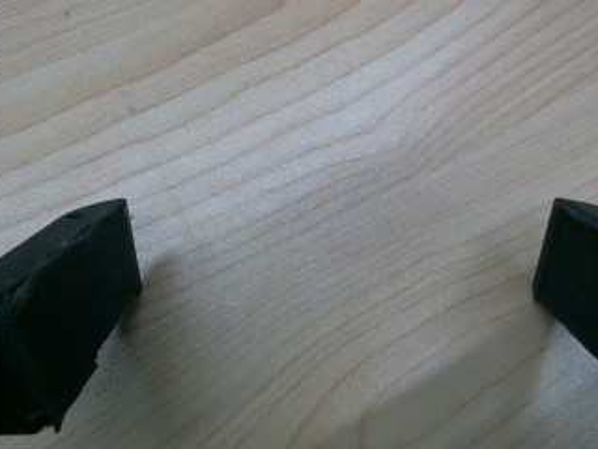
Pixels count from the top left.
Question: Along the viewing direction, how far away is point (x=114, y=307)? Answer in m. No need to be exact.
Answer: It's 0.08 m away.

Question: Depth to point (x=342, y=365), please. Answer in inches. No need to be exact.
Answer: Roughly 4 in.

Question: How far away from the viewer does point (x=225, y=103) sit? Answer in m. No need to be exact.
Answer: Around 0.12 m.

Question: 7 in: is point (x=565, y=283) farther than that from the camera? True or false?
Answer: false

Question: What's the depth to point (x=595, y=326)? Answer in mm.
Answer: Depth: 70 mm.

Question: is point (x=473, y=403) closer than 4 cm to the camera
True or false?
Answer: false

